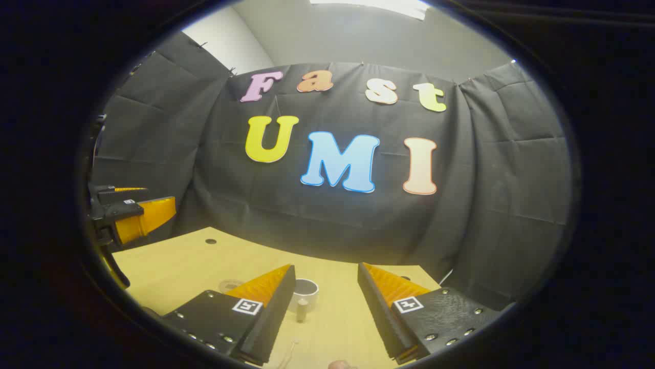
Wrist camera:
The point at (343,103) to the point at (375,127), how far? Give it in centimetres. Just about 19.9 centimetres.
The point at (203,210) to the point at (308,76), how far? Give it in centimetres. Just about 109.6 centimetres.
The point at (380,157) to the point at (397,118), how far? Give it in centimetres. Just about 23.3 centimetres.
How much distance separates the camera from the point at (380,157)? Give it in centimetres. It's 65.3 centimetres away.
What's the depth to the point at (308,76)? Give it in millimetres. Its depth is about 696 millimetres.
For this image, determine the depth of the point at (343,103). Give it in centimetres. 67.0 centimetres.
